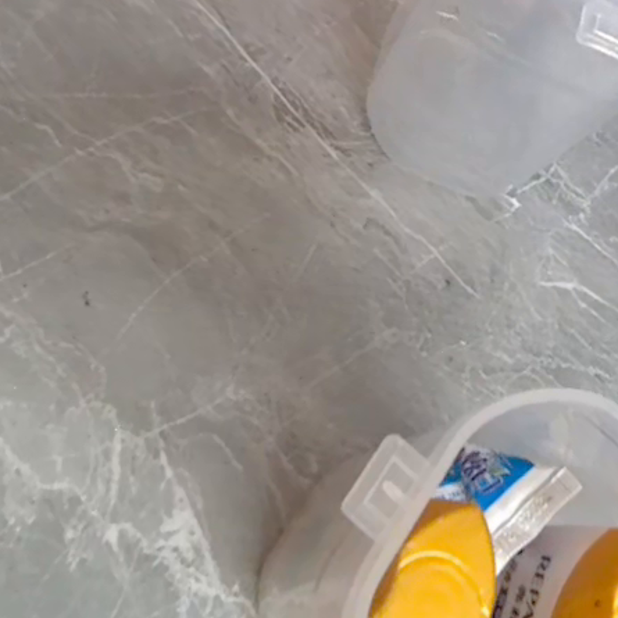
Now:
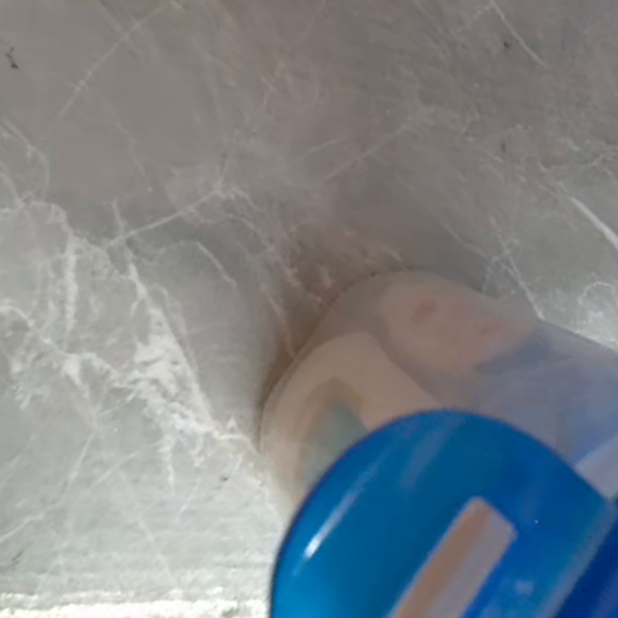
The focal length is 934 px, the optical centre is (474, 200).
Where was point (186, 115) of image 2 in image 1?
[208, 338]
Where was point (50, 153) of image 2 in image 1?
[108, 366]
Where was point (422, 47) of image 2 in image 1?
[384, 286]
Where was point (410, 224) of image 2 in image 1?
[379, 420]
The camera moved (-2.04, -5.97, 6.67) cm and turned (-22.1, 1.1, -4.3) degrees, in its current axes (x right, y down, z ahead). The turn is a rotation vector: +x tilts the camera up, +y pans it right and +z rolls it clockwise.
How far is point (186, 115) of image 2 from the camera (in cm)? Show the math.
Match in image 1: (208, 338)
Lens distortion: small, but non-square pixels can throw off triangulation
Depth ≈ 21.3 cm
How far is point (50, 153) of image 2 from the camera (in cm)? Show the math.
Match in image 1: (108, 366)
Lens distortion: small, but non-square pixels can throw off triangulation
Depth ≈ 20.3 cm
